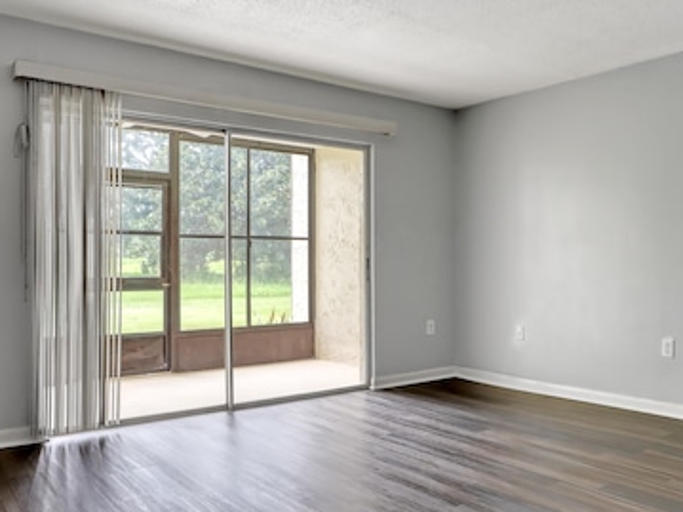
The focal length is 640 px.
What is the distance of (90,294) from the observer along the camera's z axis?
4141 mm

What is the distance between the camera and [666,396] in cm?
417

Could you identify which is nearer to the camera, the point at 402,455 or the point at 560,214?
the point at 402,455

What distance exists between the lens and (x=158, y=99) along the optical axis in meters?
4.45

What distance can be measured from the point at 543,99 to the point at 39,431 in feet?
14.0

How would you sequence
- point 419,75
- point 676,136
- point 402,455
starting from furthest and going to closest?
point 419,75 → point 676,136 → point 402,455

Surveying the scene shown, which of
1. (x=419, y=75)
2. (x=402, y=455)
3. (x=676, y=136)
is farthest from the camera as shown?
(x=419, y=75)

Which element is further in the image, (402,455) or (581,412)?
(581,412)

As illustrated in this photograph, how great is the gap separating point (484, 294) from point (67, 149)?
136 inches

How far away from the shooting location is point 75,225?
4.11m

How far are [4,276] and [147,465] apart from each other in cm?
142

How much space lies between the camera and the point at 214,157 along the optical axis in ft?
16.2

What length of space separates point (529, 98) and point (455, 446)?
305cm

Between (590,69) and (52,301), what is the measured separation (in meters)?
3.96

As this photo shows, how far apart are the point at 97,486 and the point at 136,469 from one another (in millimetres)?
260

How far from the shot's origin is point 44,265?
403cm

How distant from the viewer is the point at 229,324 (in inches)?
188

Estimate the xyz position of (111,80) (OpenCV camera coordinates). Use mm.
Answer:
(-1395, -1081, 4195)

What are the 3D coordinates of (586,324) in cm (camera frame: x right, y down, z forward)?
(190, 53, 474)

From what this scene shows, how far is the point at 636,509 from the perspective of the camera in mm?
2593

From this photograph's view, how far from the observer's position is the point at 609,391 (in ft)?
14.9

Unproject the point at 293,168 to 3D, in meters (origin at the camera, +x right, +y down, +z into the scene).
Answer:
(-0.40, -0.78, 5.79)
